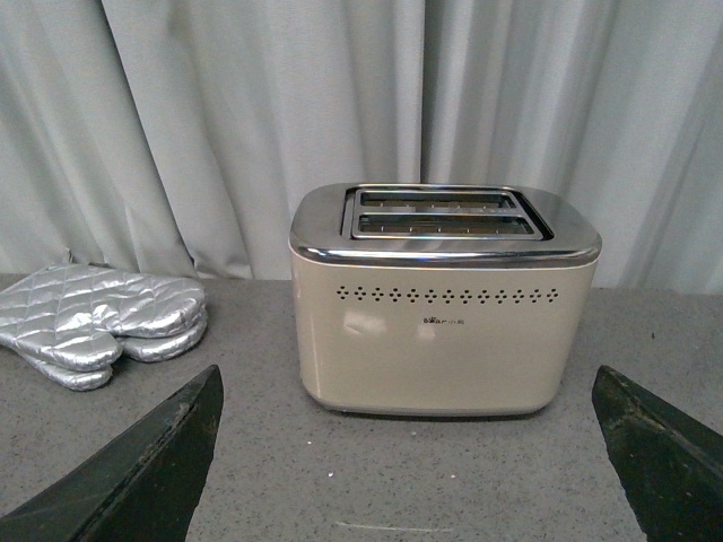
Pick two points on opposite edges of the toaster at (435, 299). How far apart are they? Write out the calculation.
Physical size ≈ 23.6 cm
Edge pixels: (294, 298), (584, 302)
Apparent size = sqrt((584 - 294)^2 + (302 - 298)^2) = 290 px
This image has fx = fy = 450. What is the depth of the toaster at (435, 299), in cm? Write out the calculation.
Distance = focal length * physical size / apparent size = 450 * 23.6 / 290 = 36.6 cm
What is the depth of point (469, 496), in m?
0.361
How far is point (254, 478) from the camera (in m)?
0.372
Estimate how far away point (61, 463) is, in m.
0.386
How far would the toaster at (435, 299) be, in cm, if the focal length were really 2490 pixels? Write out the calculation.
Distance = focal length * physical size / apparent size = 2490 * 23.6 / 290 = 202.6 cm
